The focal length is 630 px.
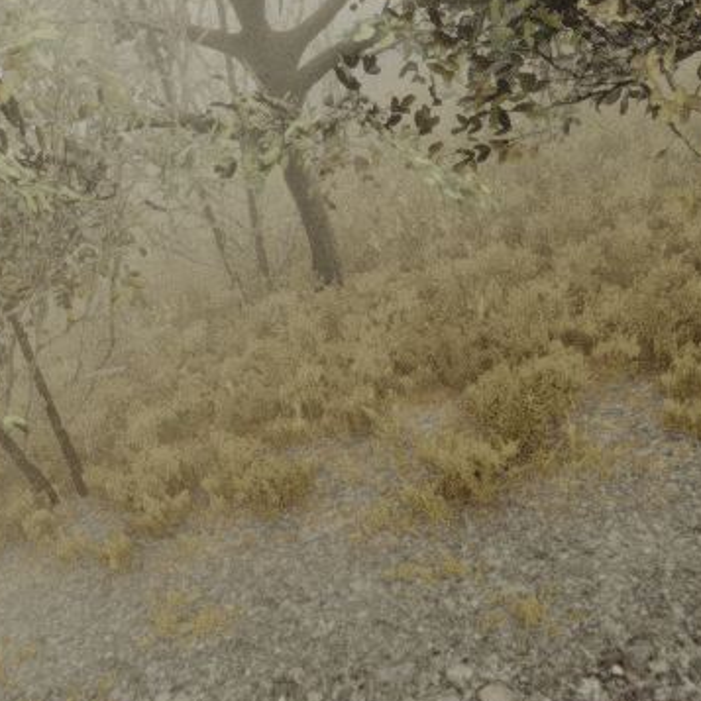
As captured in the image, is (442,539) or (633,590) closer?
(633,590)

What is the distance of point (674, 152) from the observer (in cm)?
1049

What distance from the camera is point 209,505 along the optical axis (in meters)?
5.77

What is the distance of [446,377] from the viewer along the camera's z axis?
683cm

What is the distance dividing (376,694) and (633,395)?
3.60m

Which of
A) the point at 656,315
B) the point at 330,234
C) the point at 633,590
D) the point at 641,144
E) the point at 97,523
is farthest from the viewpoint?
the point at 641,144

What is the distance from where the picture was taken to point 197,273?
1083 cm

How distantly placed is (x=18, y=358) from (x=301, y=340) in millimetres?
5363

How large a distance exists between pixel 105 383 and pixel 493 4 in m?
5.59

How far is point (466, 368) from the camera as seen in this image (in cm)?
690

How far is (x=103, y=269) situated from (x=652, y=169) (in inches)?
318

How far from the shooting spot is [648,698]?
3.46m

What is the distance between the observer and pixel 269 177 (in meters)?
17.2

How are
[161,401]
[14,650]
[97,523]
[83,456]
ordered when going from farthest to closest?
1. [161,401]
2. [83,456]
3. [97,523]
4. [14,650]

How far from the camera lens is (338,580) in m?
4.64

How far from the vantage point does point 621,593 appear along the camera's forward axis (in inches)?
162

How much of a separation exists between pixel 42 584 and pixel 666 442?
546cm

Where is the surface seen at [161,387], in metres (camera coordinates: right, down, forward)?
(-2.61, 0.52, 8.35)

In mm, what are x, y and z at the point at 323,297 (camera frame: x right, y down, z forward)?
(-414, -646, 8446)

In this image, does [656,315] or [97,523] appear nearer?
[97,523]

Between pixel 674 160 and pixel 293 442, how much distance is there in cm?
741

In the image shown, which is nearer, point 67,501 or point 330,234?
point 67,501

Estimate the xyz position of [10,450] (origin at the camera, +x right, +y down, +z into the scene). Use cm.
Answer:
(-356, 103, 605)
